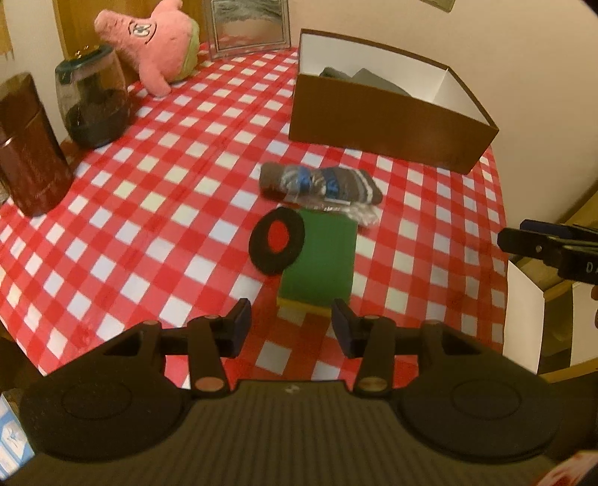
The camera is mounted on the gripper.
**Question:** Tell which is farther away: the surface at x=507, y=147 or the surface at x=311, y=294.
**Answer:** The surface at x=507, y=147.

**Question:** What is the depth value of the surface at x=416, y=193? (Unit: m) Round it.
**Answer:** 0.39 metres.

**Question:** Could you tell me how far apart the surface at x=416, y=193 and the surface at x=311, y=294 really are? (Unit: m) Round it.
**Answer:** 0.25 metres.

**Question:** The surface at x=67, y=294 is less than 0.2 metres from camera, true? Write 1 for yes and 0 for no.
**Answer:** 0

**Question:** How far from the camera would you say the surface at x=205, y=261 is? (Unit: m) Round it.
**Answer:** 0.30 metres.

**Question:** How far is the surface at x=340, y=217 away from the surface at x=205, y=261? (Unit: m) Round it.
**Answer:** 0.16 metres.

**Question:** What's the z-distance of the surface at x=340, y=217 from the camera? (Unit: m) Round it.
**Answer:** 0.31 metres.

